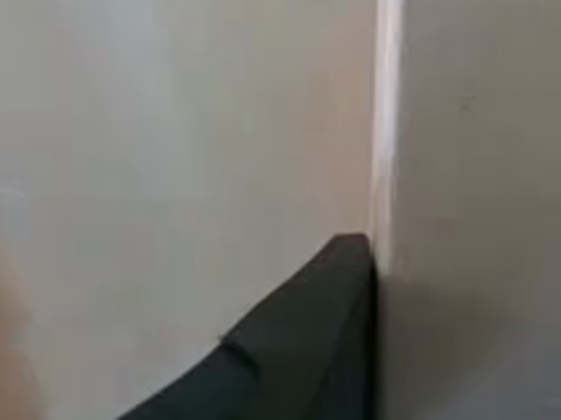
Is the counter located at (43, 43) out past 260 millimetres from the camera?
no
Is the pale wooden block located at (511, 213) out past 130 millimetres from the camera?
no
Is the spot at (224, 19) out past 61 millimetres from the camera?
yes
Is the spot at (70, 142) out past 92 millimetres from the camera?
yes
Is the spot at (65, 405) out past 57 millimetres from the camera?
yes
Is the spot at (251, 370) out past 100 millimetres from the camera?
no
